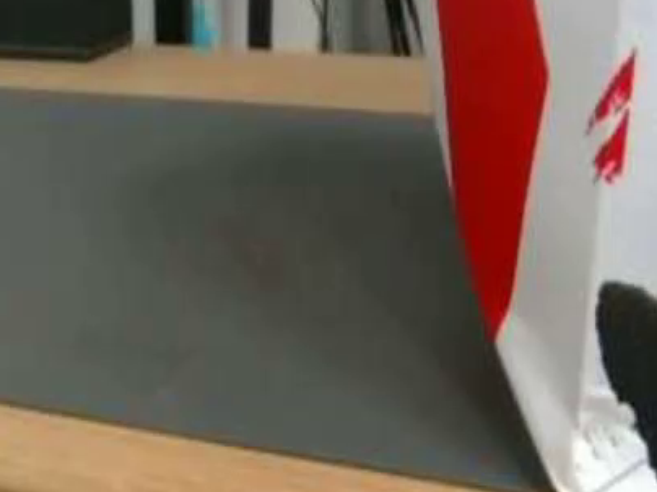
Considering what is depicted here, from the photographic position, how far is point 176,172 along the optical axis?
1.543 feet

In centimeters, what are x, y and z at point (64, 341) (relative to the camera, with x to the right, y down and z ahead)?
(-10.0, 2.7, 28.7)

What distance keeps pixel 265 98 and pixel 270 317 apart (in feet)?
1.172

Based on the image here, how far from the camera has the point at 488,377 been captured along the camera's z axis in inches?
11.21

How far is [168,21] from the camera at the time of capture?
3.332 ft

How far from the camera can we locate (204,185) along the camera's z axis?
45.5 centimetres

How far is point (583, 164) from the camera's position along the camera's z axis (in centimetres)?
20.5

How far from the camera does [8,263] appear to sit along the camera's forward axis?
1.131 feet

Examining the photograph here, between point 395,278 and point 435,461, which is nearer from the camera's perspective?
point 435,461

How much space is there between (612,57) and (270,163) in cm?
31.9

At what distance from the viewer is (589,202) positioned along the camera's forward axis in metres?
0.205

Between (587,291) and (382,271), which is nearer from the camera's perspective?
(587,291)

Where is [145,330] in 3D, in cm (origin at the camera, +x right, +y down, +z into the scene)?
(-7.1, 2.5, 29.9)

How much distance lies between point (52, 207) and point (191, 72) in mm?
347

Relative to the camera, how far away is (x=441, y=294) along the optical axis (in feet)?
1.120

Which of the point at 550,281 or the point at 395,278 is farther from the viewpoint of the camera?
the point at 395,278

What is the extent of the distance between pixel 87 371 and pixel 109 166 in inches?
8.82

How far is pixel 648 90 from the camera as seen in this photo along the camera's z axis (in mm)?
197

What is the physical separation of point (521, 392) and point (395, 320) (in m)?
0.093

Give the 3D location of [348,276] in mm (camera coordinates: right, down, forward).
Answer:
(8, 11, 351)

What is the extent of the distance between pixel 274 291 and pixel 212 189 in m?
0.129
